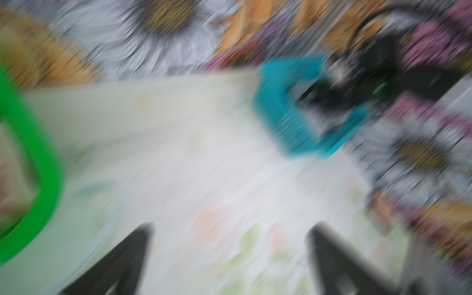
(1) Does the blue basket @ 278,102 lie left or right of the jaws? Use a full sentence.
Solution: With respect to the fingers, the blue basket @ 278,102 is located on the right.
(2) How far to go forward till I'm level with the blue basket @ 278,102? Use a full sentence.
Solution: Counting only the direction the gripper points, the blue basket @ 278,102 is ahead of the jaw tips by 33.7 cm.
